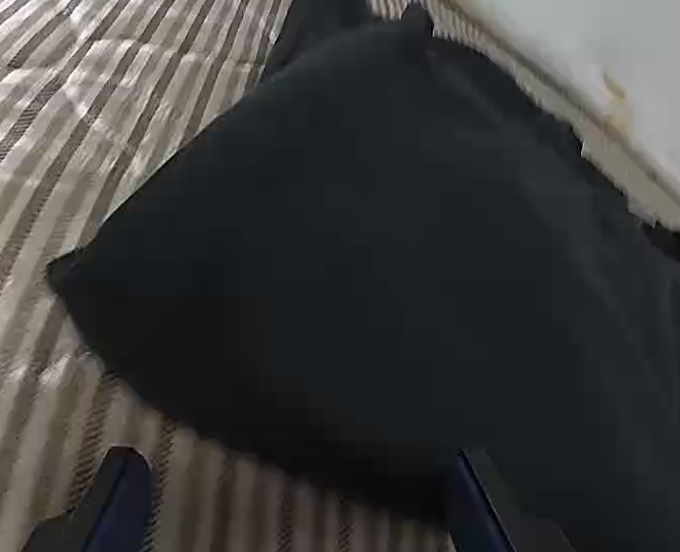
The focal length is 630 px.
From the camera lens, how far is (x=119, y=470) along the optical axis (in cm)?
9.9

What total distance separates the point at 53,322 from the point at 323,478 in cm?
7.5

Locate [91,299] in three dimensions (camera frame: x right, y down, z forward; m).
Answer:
(-0.057, 0.005, 0.138)

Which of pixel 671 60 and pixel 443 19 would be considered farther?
pixel 671 60

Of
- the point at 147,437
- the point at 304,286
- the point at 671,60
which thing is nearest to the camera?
the point at 147,437

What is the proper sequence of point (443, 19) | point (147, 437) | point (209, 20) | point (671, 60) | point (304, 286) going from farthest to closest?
point (671, 60) → point (443, 19) → point (209, 20) → point (304, 286) → point (147, 437)

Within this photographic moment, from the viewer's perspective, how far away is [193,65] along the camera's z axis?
0.764 ft

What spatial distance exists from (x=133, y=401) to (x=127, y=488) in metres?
0.040

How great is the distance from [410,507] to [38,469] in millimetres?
92

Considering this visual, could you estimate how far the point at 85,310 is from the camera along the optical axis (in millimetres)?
138

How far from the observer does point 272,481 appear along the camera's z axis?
5.70 inches

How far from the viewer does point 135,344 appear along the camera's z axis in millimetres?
139

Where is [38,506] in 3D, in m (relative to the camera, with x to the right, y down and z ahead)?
(-0.059, 0.045, 0.107)

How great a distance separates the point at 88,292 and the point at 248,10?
0.208 metres

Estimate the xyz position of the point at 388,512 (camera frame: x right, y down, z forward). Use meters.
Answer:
(0.013, 0.063, 0.159)

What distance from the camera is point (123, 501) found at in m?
0.095

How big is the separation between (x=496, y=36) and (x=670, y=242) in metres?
0.251

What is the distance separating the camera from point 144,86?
0.681ft

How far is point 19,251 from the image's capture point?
0.140 meters

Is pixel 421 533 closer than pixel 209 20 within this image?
Yes

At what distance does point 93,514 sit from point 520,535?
0.065m

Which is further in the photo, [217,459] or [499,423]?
[499,423]

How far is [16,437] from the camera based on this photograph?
11.3 centimetres
